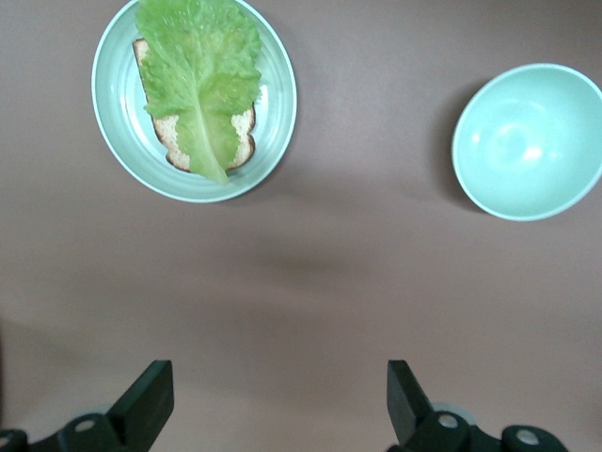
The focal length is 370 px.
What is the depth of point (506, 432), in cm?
9.8
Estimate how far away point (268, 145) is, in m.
0.37
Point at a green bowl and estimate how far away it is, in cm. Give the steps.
Location: (528, 143)
Edge pixels: (527, 65), (527, 220)
Apparent span = 220 - 65 = 155 px
Physical span: about 13.6 cm
Distance from the camera = focal length * physical span / apparent span = 370 * 13.6 / 155 = 32.5 cm
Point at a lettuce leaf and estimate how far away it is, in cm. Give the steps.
Location: (201, 75)
Edge pixels: (146, 92), (258, 92)
Apparent span = 258 - 146 = 112 px
Physical span: about 10.8 cm
Distance from the camera = focal length * physical span / apparent span = 370 * 10.8 / 112 = 35.7 cm
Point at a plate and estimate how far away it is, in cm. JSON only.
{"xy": [118, 93], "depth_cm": 36.1}
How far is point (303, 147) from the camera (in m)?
0.38
